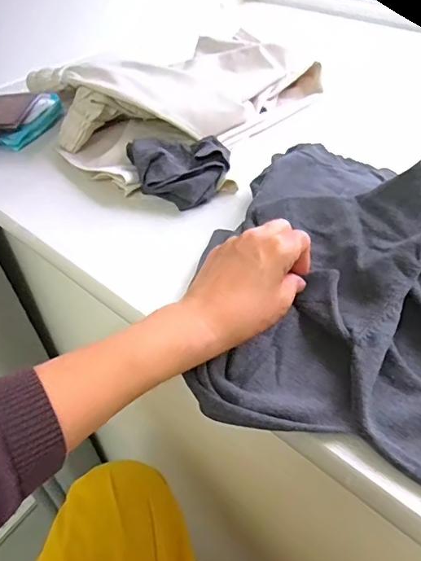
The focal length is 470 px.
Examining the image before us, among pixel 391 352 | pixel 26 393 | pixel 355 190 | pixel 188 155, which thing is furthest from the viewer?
pixel 188 155

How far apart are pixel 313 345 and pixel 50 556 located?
368 millimetres

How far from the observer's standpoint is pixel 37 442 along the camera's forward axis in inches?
11.02

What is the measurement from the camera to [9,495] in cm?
27.4

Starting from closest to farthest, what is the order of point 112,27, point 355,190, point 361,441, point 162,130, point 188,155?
point 361,441
point 355,190
point 188,155
point 162,130
point 112,27

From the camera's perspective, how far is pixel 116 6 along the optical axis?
944 mm

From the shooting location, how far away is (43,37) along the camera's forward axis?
0.873m

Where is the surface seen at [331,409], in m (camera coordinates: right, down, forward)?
(0.092, 0.099, 0.362)

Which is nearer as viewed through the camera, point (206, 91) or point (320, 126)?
point (206, 91)

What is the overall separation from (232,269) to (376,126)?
0.511 m

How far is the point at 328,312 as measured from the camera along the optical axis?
0.396m

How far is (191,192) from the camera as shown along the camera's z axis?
1.746 feet

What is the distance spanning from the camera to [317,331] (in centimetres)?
40.5

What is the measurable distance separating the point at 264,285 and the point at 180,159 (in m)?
0.310

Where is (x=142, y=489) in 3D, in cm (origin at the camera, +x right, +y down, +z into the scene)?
(-8.1, 24.8, 55.7)

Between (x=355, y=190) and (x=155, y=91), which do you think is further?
(x=155, y=91)

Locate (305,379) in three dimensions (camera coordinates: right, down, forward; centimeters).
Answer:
(7.7, 8.0, 38.0)

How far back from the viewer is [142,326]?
334 millimetres

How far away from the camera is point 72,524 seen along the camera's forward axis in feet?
1.687

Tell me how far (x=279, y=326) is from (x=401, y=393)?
0.359 ft

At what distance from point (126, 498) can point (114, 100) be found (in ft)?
1.571

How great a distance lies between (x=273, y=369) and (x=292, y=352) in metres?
0.024

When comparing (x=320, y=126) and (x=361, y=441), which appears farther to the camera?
(x=320, y=126)
